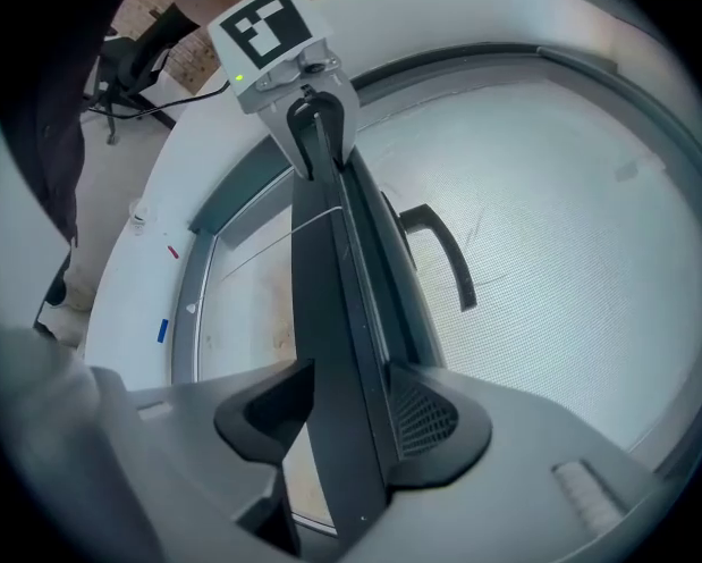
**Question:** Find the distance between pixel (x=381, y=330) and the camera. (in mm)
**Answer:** 107 mm

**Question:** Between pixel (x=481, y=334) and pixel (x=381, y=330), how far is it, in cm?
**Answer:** 11.8 cm

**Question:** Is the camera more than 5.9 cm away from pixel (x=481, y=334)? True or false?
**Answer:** True

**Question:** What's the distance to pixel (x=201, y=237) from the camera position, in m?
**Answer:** 0.566 m

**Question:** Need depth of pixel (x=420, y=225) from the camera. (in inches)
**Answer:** 7.1 in

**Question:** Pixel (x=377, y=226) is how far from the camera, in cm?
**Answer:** 12.5 cm

